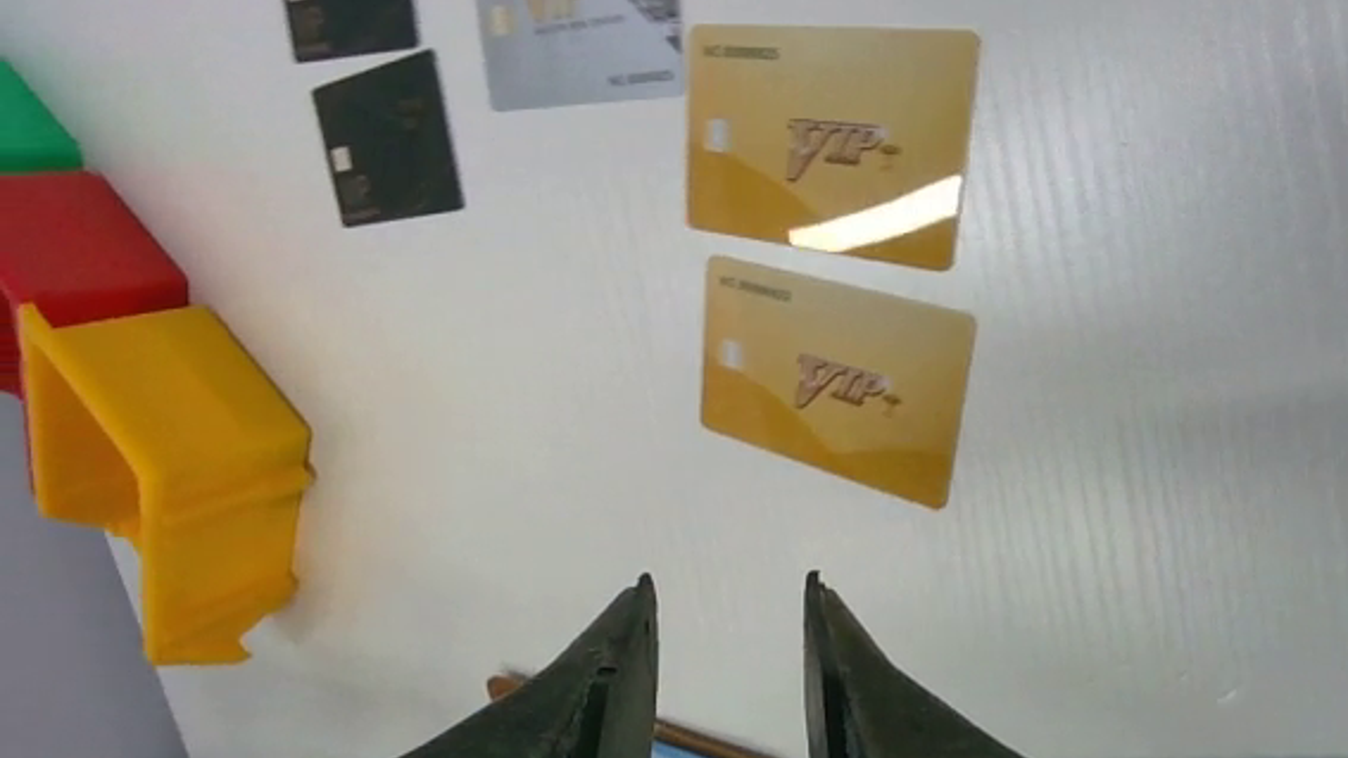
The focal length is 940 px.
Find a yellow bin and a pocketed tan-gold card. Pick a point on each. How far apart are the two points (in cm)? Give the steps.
Yellow bin: pixel (167, 443), depth ≈ 40.9 cm
Pocketed tan-gold card: pixel (826, 134), depth ≈ 23.6 cm
Gap across the image ≈ 28.9 cm
Depth gap = 40.9 − 23.6 = 17.3 cm
Distance = √(gap across the image² + depth gap²) = √(28.9² + 17.3²) = 33.7 cm
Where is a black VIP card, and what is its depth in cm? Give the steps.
Position in the image: (383, 117)
Edges: (372, 69), (402, 218)
Span in pixels = √((402 − 372)² + (218 − 69)²) = 152 px
Actual span ≈ 5.3 cm
Depth = focal length × actual span ÷ span in pixels = 940 × 5.3 ÷ 152 = 32.8 cm
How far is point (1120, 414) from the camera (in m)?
0.212
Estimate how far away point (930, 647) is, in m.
0.265
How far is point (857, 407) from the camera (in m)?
0.256
